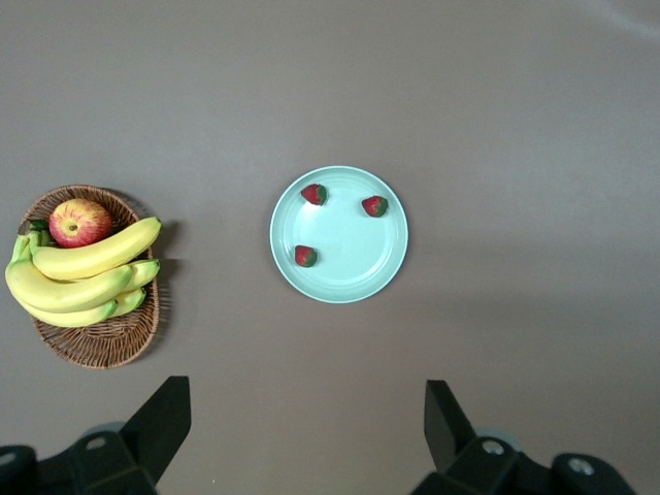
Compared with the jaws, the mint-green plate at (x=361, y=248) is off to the right.
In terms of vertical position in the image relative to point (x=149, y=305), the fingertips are further down.
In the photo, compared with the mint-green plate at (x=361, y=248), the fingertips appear lower.
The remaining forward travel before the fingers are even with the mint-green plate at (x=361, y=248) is 44 centimeters.
